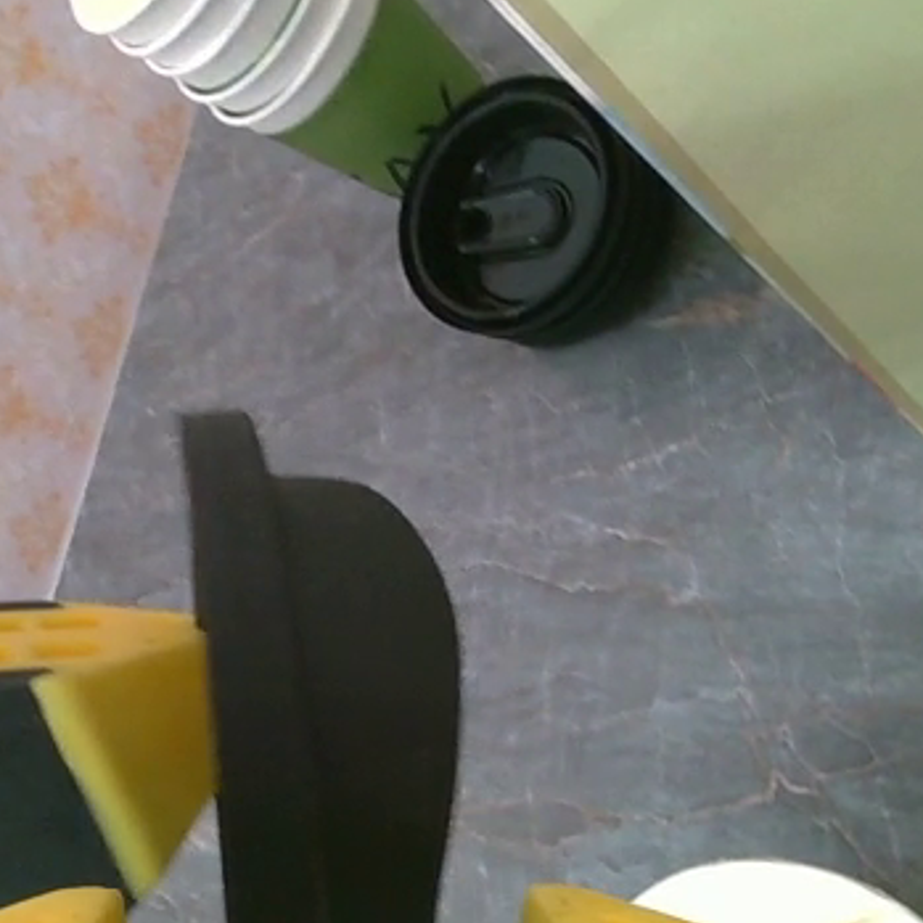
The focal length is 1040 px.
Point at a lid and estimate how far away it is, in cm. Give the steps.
Pixel: (532, 218)
Endpoints: (435, 134), (620, 319)
Apparent size = √((620 - 435)² + (319 - 134)²) = 262 px
Actual size ≈ 9.7 cm
Depth = focal length × actual size / apparent size = 1040 × 9.7 / 262 = 38.5 cm
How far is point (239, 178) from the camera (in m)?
0.59
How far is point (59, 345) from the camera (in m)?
0.70
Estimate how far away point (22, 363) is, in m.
0.68
